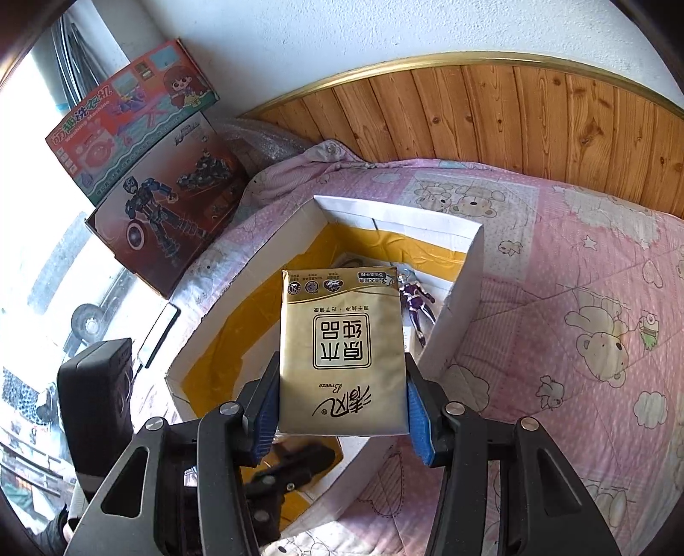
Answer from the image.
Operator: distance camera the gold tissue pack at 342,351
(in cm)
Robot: ~10.1 centimeters
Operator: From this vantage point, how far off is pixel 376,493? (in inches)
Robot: ~8.1 inches
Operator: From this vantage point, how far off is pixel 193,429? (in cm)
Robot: ~6.8 centimeters
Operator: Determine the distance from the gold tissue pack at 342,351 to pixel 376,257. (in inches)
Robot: ~10.7 inches
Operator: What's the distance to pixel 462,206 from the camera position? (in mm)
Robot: ~385 millimeters
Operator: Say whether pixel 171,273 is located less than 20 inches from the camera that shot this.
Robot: No
